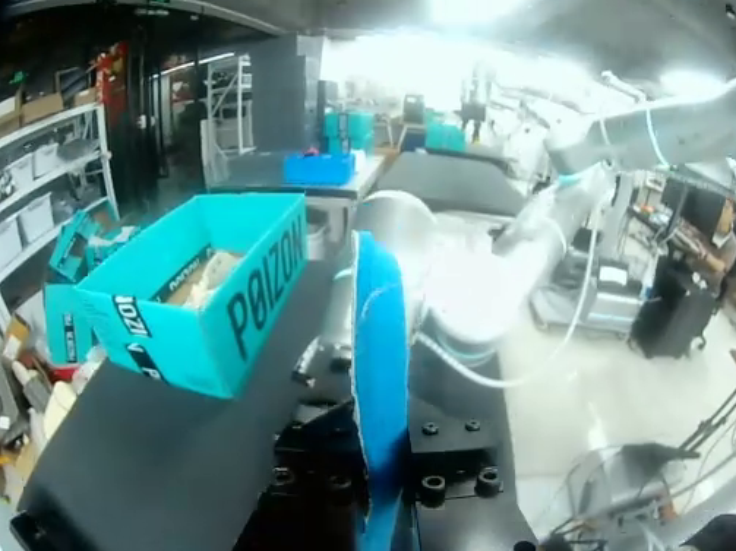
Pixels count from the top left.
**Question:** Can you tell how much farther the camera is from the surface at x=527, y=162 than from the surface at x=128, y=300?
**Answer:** 353 cm.

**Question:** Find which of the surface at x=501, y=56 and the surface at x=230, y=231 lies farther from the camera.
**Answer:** The surface at x=501, y=56.

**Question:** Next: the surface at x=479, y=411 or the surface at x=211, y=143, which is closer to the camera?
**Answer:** The surface at x=479, y=411.

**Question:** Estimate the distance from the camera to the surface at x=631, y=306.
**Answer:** 138 cm.

